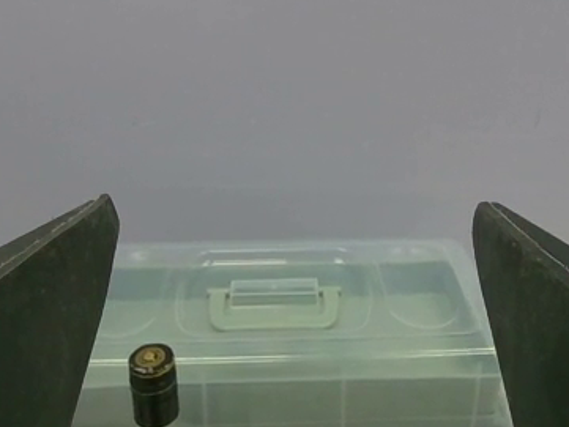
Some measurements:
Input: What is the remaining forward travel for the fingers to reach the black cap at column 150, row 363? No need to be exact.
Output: 6 cm more.
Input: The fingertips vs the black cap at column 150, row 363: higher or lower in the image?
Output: In the image, the fingertips appear higher than the black cap at column 150, row 363.
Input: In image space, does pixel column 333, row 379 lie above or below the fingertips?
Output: In the image, pixel column 333, row 379 is below the fingertips.
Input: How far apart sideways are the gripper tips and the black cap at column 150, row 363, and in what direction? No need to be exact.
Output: Around 10 cm left.
